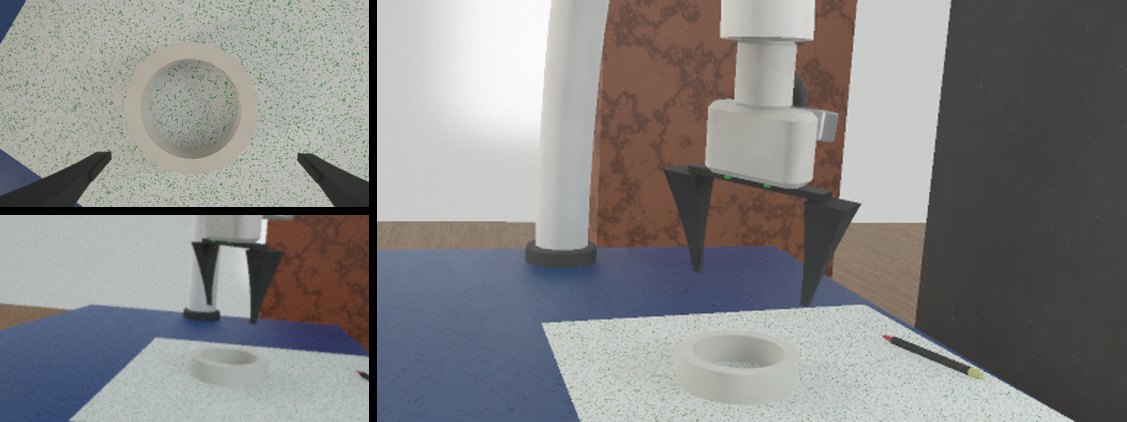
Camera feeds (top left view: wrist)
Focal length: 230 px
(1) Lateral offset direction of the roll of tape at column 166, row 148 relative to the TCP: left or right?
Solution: left
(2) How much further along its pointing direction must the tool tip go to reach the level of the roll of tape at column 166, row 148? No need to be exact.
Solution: 7cm
